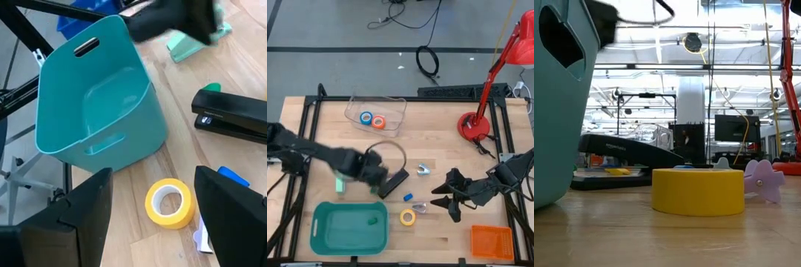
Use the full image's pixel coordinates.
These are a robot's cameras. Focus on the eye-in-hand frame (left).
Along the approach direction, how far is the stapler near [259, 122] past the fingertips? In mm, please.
177 mm.
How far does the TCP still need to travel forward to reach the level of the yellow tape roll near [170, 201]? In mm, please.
180 mm.
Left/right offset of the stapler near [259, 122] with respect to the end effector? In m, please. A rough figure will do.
Right by 0.14 m.
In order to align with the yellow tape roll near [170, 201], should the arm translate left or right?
Right.
